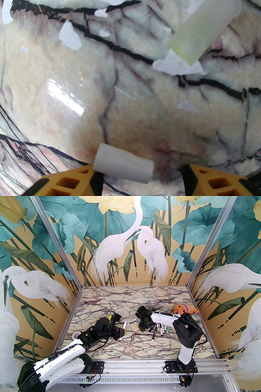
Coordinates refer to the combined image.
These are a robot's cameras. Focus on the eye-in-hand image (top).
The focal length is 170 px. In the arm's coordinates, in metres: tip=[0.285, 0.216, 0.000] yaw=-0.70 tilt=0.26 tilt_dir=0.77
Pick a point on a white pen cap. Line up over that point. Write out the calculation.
White pen cap: at (123, 166)
Going straight down, the gripper lands at: (148, 160)
Gap right in the picture: about -0.014 m
Gap up in the picture: about 0.005 m (measured parallel to the ground, though from here the point appears below the landing spot)
Picture right, in the arm's axes = (cos(yaw), sin(yaw)) = (cos(-0.70), sin(-0.70)) = (0.765, -0.644)
Picture up, in the arm's axes = (-sin(yaw), cos(yaw)) = (0.644, 0.765)
Move = gap right * picture right + gap up * picture up = -0.014 * (0.765, -0.644) + 0.005 * (0.644, 0.765) = (-0.007, 0.013) m
Goal = tip + move = (0.285, 0.216) + (-0.007, 0.013) = (0.278, 0.229) m
Distance to move = sqrt((-0.007)^2 + 0.013^2) = 0.015 m
Already lined up (within 0.02 m)? 0.015 < 0.02, so yes
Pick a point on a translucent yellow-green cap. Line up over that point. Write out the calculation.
Translucent yellow-green cap: at (204, 29)
Going straight down, the gripper lands at: (148, 160)
Gap right in the picture: about 0.025 m
Gap up in the picture: about 0.073 m
Picture right, in the arm's axes = (cos(yaw), sin(yaw)) = (cos(-0.70), sin(-0.70)) = (0.765, -0.644)
Picture up, in the arm's axes = (-sin(yaw), cos(yaw)) = (0.644, 0.765)
Move = gap right * picture right + gap up * picture up = 0.025 * (0.765, -0.644) + 0.073 * (0.644, 0.765) = (0.066, 0.040) m
Goal = tip + move = (0.285, 0.216) + (0.066, 0.040) = (0.351, 0.256) m
Distance to move = sqrt(0.066^2 + 0.040^2) = 0.077 m
Already lined up (within 0.02 m)? 0.077 >= 0.02, so no
